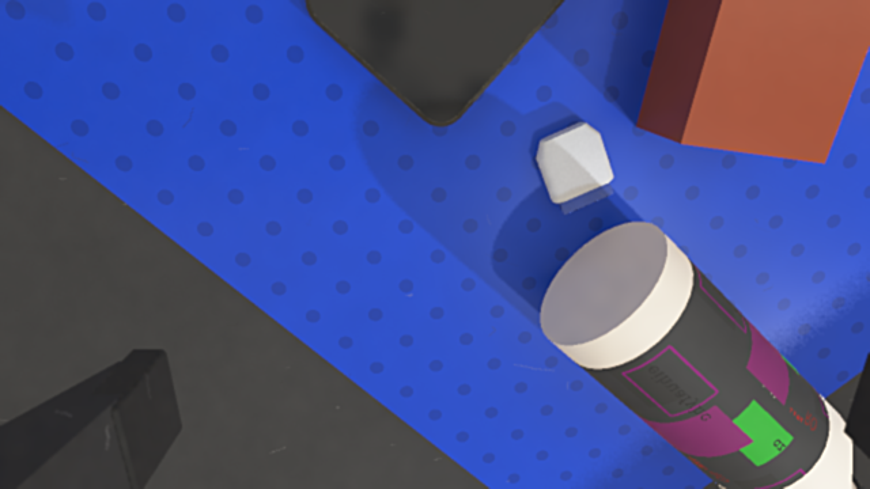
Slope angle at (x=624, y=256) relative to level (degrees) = 90°
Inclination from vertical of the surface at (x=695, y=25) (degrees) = 0°
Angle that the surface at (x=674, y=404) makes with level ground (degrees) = 24°
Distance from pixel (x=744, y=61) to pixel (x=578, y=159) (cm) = 6.4 cm
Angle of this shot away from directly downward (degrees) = 21°
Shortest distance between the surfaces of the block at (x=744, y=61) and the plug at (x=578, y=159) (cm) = 1.6 cm
